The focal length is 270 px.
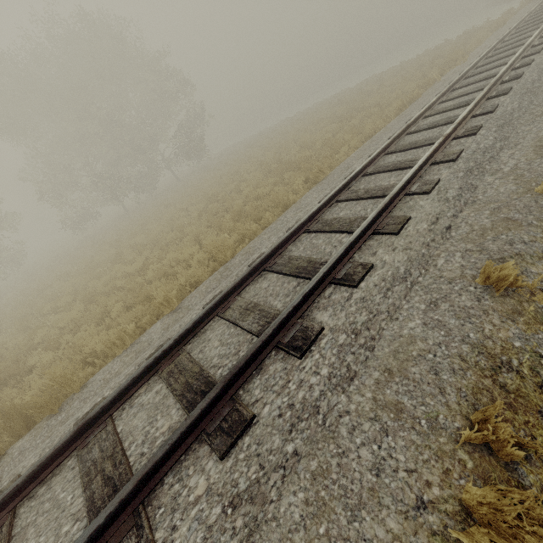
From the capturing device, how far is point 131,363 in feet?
16.1

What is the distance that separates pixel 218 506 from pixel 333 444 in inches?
43.0

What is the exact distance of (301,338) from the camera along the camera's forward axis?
3.24 metres

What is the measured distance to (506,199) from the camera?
3895 mm

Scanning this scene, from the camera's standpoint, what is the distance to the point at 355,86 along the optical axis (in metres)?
28.9

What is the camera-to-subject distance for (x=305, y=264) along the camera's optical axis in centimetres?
453

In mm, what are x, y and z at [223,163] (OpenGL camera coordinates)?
(-4955, 11181, -28062)

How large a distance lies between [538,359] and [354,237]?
2.44m

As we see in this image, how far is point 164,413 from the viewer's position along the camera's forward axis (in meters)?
3.35

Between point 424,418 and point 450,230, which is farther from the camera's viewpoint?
point 450,230

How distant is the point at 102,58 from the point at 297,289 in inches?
1177

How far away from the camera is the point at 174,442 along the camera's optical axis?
267 centimetres

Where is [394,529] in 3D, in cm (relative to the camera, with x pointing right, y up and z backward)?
(83, -173, -182)

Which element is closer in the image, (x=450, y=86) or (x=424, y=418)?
(x=424, y=418)

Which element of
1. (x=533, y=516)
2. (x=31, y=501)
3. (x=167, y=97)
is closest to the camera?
(x=533, y=516)

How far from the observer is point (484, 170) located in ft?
15.5

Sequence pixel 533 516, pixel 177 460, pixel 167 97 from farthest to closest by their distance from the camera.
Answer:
pixel 167 97, pixel 177 460, pixel 533 516

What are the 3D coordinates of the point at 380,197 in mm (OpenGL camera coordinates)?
(2141, 1458, -5332)

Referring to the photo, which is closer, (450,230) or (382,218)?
(450,230)

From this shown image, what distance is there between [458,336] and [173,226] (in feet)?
46.5

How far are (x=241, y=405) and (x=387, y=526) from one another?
154cm

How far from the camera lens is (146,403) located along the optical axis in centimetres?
364
